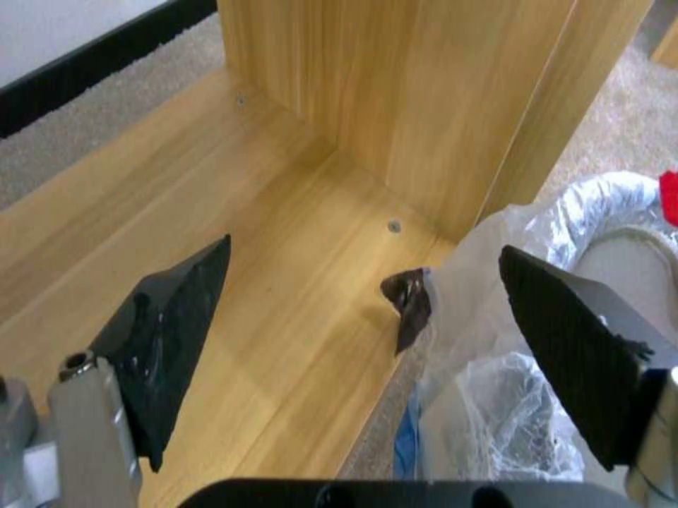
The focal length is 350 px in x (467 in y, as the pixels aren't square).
What's the camera depth reading for the spot at (525,58) (centimeters)? Round it. Digits only. 27
Tell me the distance from the camera to the spot at (313,224). Give it in centimeters. Round it. Digits only. 39
Is distance camera to the spot at (583,46) smaller than 80 centimetres? Yep.
What is the depth value of the spot at (385,194) (centimeters)? Round it. Digits only. 42
In this image, is the spot at (392,298) over 80 centimetres away from the camera? Nope.
How much distance separates the camera from the spot at (179,152) (centimeters)? Round it. Digits only. 43
